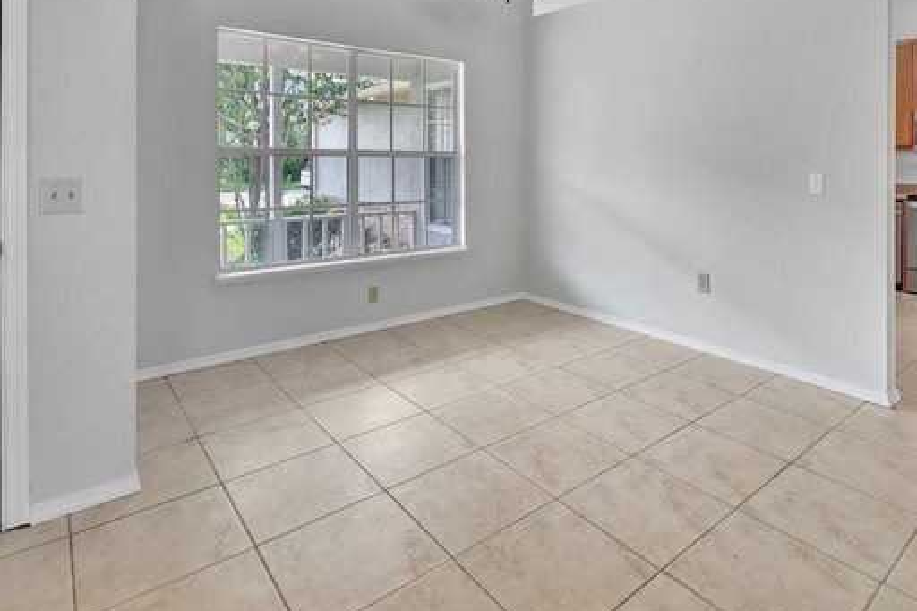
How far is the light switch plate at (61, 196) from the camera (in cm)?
196.6
